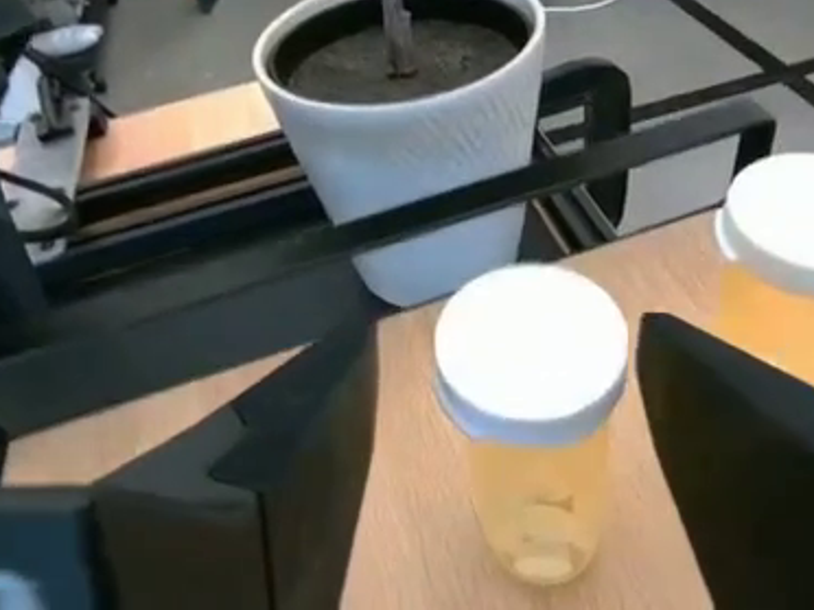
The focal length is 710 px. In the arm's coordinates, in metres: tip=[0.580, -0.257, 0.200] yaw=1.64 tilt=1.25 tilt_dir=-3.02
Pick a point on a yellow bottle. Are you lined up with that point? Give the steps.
Yellow bottle: pixel (532, 414)
Spot straight below the gripper: (507, 340)
Error right in the picture ≈ 0.003 m
Error up in the picture ≈ -0.018 m
Picture right, in the arm's axes = (cos(yaw), sin(yaw)) = (cos(1.64), sin(1.64)) = (-0.069, 0.998)
Picture up, in the arm's axes = (-sin(yaw), cos(yaw)) = (-0.998, -0.069)
Move = error right · picture right + error up · picture up = 0.003 · (-0.069, 0.998) + (-0.018) · (-0.998, -0.069) = (0.018, 0.004) m
New position = tip + move = (0.580, -0.257) + (0.018, 0.004) = (0.598, -0.253) m
Distance to move = √(0.018² + 0.004²) = 0.018 m
Lined up (within 0.02 m)? 0.018 < 0.02, so yes
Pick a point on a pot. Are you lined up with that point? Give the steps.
Pot: pixel (405, 108)
Spot straight below the gripper: (507, 340)
Error right in the picture ≈ -0.032 m
Error up in the picture ≈ 0.167 m
Picture right, in the arm's axes = (cos(yaw), sin(yaw)) = (cos(1.64), sin(1.64)) = (-0.069, 0.998)
Picture up, in the arm's axes = (-sin(yaw), cos(yaw)) = (-0.998, -0.069)
Move = error right · picture right + error up · picture up = -0.032 · (-0.069, 0.998) + 0.167 · (-0.998, -0.069) = (-0.164, -0.043) m
New position = tip + move = (0.580, -0.257) + (-0.164, -0.043) = (0.416, -0.300) m
Distance to move = √((-0.164)² + (-0.043)²) = 0.170 m
Lined up (within 0.02 m)? 0.170 ≥ 0.02, so no
